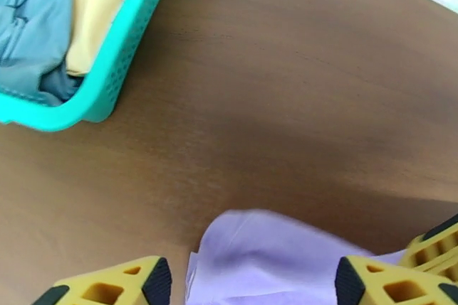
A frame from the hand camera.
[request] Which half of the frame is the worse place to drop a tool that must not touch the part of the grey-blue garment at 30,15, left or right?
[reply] Left.
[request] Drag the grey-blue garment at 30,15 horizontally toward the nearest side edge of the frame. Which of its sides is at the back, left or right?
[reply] Right.
